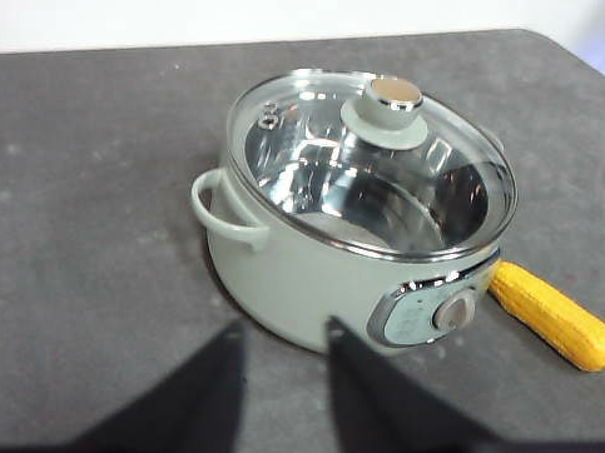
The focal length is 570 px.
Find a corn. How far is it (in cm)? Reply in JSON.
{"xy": [581, 338], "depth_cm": 49.1}
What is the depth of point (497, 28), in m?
1.10
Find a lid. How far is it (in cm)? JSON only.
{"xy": [328, 164], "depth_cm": 55.5}
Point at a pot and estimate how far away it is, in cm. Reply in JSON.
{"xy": [361, 208], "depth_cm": 57.8}
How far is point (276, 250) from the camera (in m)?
0.40
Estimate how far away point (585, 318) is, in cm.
50.1
